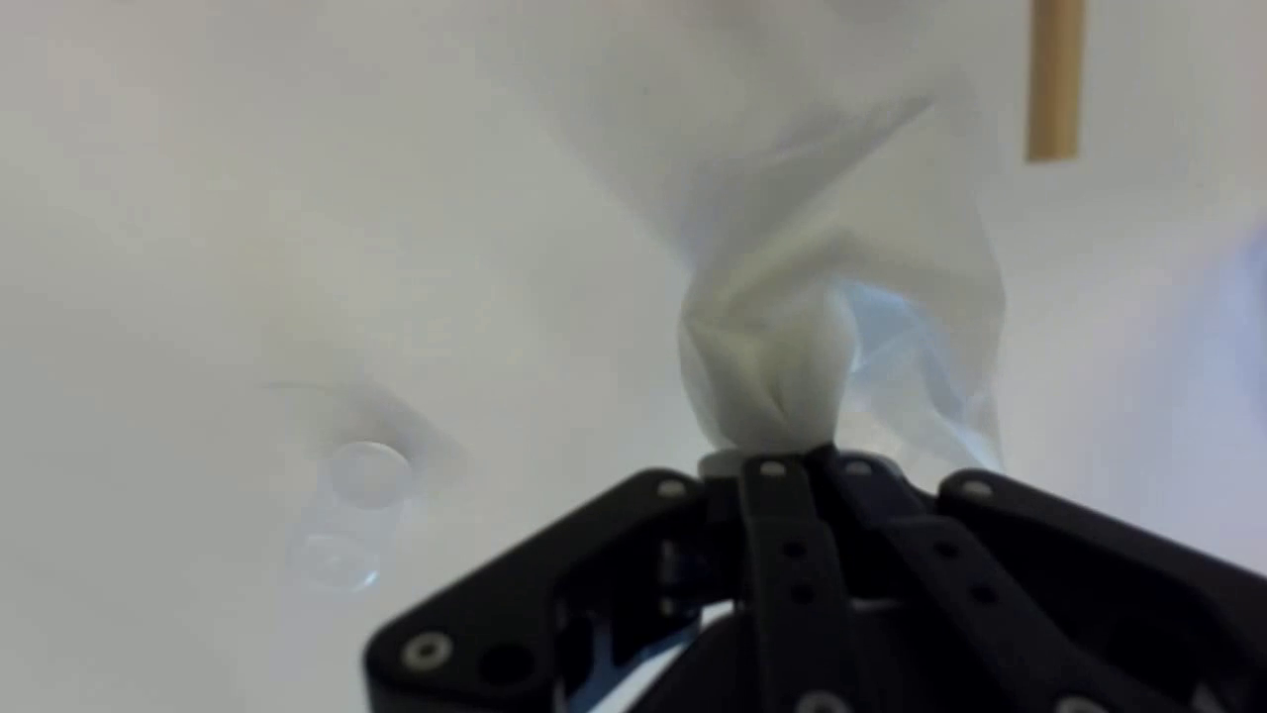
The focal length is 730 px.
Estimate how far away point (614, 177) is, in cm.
17.0
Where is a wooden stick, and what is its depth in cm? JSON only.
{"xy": [1044, 117], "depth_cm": 17.1}
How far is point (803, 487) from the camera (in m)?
0.122
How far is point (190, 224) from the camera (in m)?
0.169
